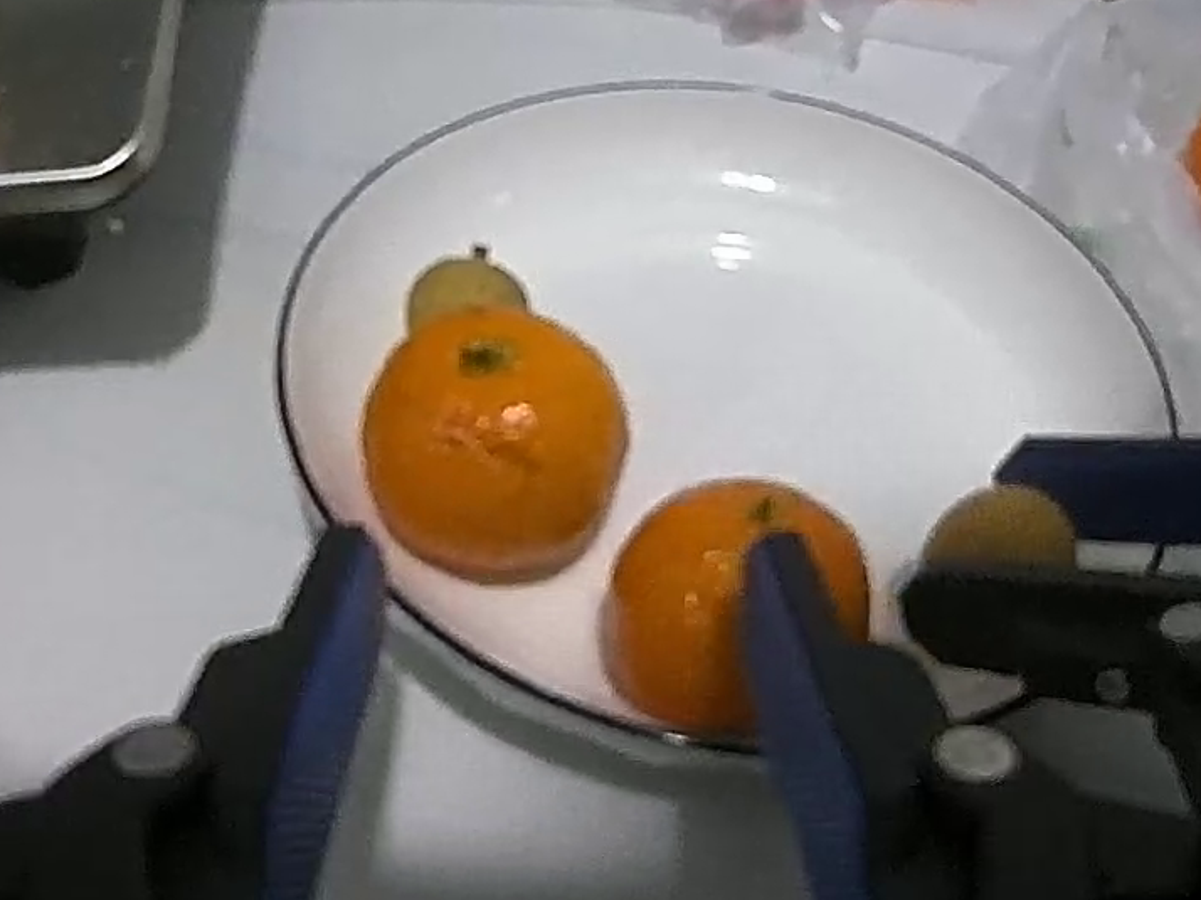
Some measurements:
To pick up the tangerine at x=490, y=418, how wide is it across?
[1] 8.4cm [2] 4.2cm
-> [2]
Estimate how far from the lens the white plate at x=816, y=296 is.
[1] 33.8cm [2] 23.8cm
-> [2]
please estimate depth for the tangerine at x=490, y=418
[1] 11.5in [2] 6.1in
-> [2]
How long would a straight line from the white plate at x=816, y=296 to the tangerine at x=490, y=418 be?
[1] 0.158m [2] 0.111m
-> [2]
